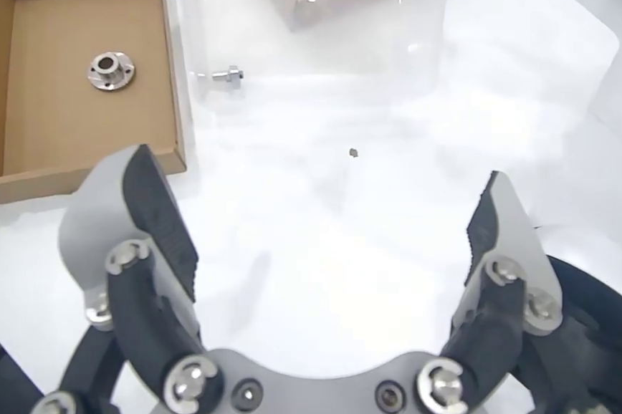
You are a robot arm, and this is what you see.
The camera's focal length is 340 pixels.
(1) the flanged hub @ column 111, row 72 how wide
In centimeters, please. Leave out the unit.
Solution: 6
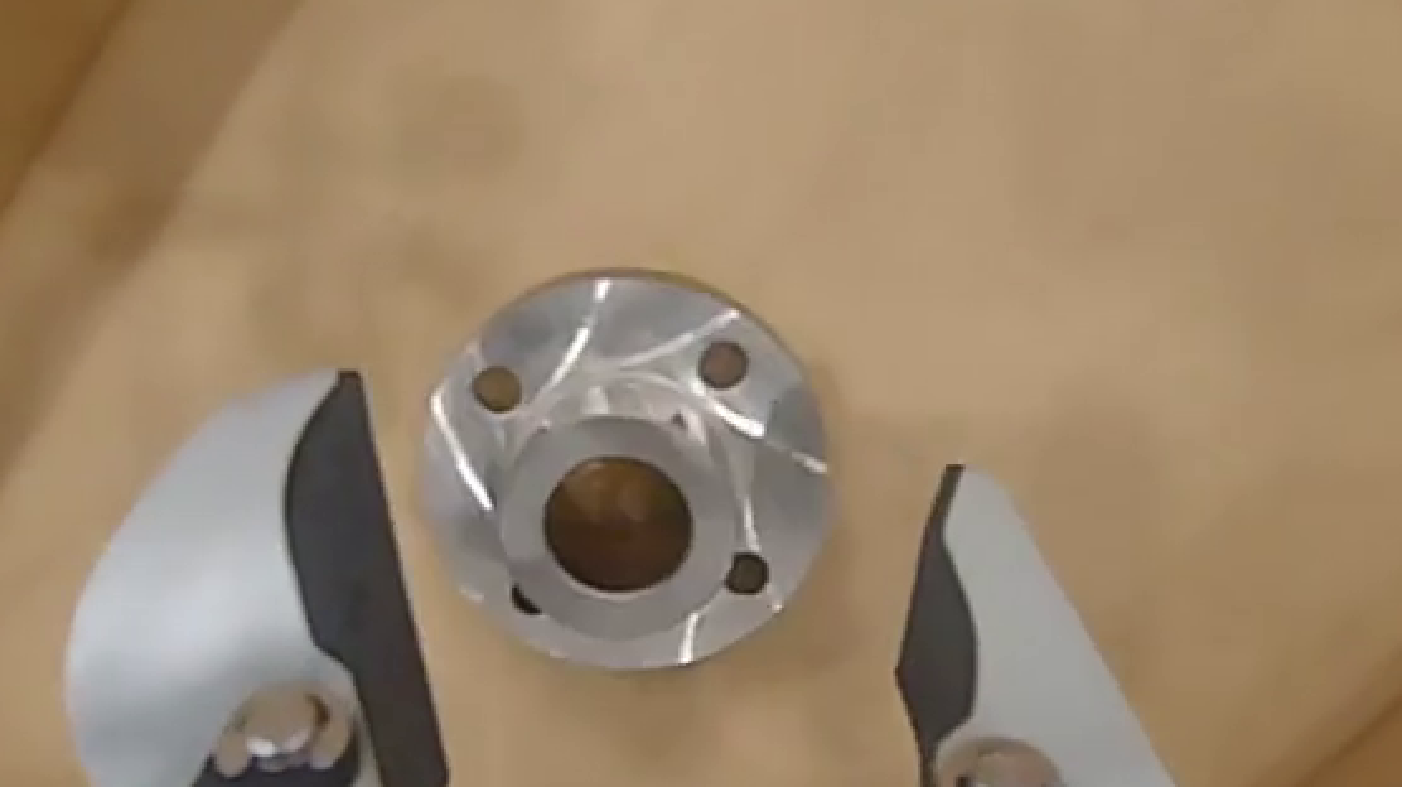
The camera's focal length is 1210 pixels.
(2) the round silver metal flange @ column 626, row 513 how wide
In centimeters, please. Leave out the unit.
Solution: 5
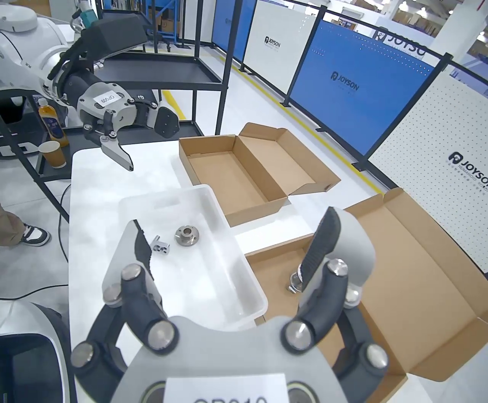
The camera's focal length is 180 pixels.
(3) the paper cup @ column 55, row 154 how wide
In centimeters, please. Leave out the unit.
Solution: 7
